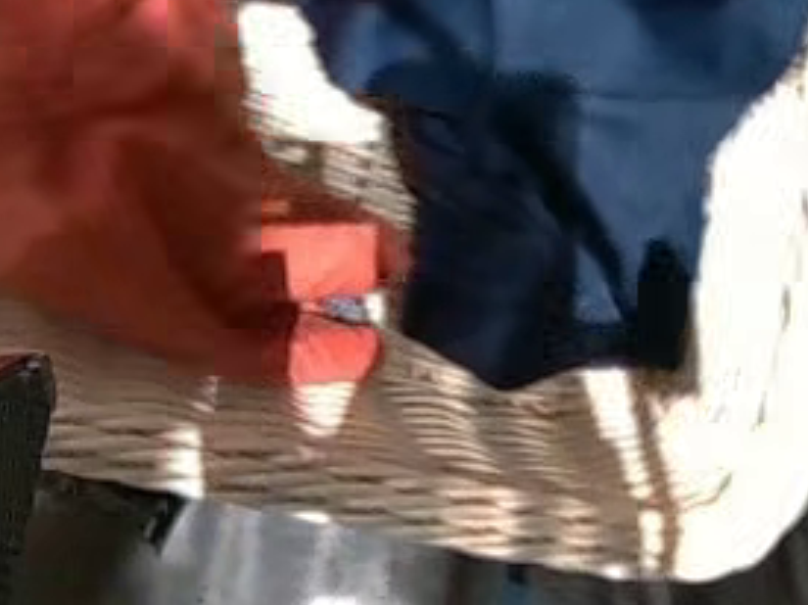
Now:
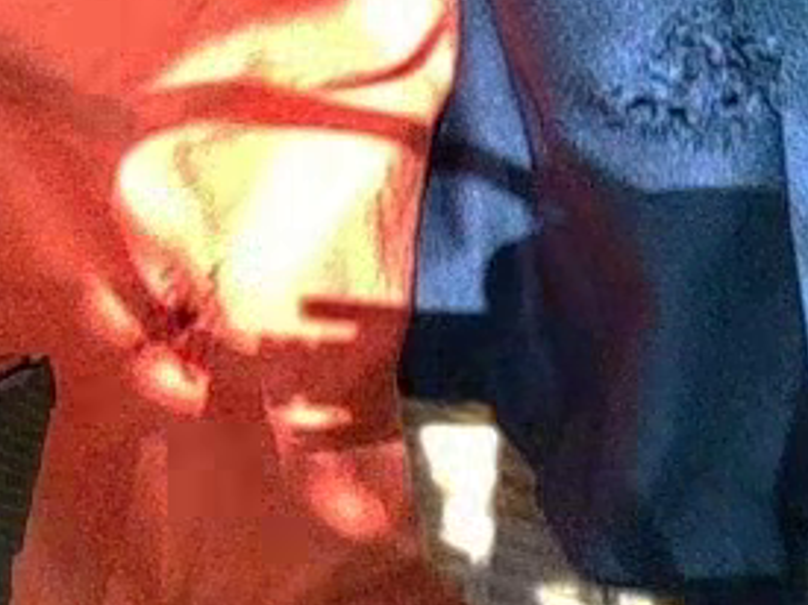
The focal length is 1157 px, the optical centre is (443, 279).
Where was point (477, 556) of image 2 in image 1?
[271, 85]
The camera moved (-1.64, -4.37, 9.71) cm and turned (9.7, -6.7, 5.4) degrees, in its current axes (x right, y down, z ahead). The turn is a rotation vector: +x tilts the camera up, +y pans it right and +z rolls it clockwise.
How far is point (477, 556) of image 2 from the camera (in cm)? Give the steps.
Same point in image 1: (271, 85)
Lens distortion: small
Without the rotation = (271, 85) rotated by (-9.7, 6.7, -5.4) degrees = (401, 294)
Shift in y = 294 - 556 = -262 px
Pixels from centre = 294 - 279 = 15 px
Depth = (focal length * move down - pixels from centre * move ahead) / shift = (1157 * (-4.37) - 15 * 9.71) / (-262) = (-5056.09 - 145.65) / (-262) = -5201.74 / (-262) = 19.9 cm
